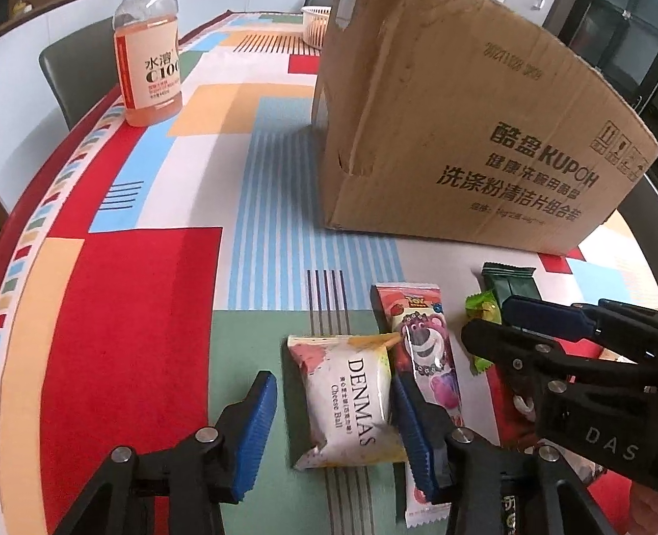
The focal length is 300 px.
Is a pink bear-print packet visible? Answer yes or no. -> Yes
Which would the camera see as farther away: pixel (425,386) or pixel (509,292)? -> Pixel (509,292)
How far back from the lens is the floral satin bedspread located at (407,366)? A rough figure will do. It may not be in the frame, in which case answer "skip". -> skip
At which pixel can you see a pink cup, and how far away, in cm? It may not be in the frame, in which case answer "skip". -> skip
